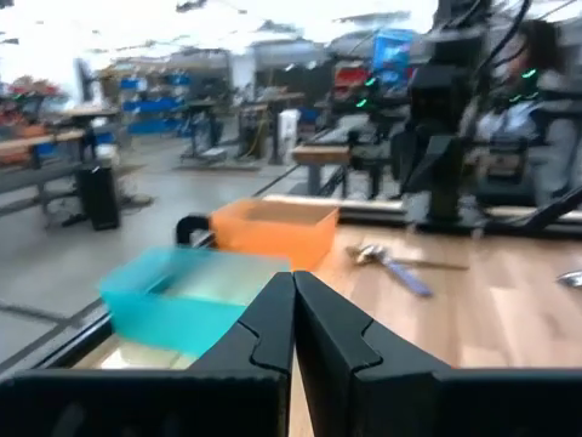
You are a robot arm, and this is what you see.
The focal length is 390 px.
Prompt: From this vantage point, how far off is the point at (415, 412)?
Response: 0.04 meters

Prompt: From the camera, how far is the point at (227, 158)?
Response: 5.70 meters

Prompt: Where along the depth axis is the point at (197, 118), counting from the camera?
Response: 5.50 meters

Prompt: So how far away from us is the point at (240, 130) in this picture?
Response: 5.51 meters

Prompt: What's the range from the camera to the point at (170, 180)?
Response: 5.07 meters

